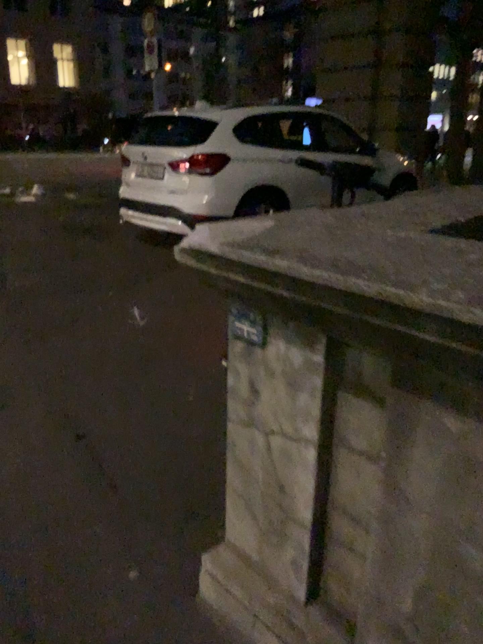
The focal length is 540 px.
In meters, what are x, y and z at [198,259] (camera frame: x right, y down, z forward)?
(-0.09, -0.12, 1.17)

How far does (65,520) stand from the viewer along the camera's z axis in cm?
187

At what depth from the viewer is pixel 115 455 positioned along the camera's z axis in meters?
2.25

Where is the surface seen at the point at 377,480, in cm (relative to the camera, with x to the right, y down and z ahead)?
(27, 33, 108)

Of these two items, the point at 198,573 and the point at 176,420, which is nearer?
the point at 198,573

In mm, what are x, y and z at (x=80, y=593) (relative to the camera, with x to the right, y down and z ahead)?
(-468, 815, 1577)

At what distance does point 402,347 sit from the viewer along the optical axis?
35.0 inches

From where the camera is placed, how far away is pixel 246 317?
1205 millimetres

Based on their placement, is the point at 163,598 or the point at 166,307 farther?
the point at 166,307

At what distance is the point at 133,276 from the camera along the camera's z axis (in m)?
4.95

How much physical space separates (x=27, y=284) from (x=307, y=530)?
4087 mm

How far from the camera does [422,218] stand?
4.01 ft

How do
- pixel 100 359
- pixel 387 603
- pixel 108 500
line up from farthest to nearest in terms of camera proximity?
pixel 100 359
pixel 108 500
pixel 387 603

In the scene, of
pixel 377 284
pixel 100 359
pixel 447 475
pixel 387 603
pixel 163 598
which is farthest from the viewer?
pixel 100 359

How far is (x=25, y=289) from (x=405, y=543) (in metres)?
4.20

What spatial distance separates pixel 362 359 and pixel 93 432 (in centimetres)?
170

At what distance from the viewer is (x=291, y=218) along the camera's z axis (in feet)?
3.93

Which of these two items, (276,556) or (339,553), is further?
(276,556)

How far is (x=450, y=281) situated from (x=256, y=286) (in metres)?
0.39

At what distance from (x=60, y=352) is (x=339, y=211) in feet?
8.09

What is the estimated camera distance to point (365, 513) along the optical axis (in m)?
1.13

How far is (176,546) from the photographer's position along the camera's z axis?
1757 millimetres

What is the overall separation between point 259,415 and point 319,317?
0.36m
